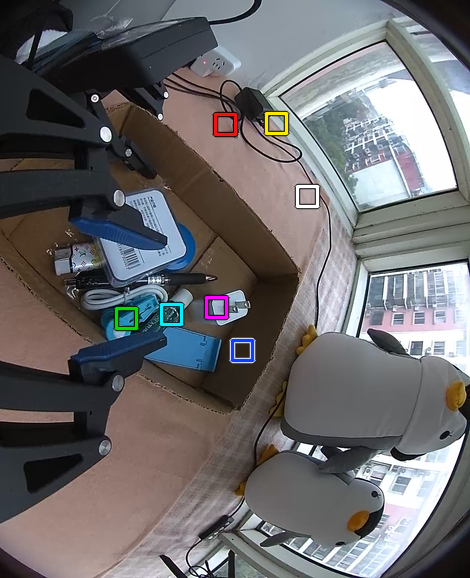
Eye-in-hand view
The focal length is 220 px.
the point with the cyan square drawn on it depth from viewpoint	0.191 m.
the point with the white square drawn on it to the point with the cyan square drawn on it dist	0.356 m.
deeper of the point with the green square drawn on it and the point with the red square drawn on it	The point with the red square drawn on it.
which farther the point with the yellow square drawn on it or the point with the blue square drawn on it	The point with the yellow square drawn on it.
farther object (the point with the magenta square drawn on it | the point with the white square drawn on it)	The point with the white square drawn on it.
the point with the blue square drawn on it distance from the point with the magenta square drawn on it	0.065 m.
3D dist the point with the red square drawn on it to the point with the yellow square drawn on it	0.157 m.
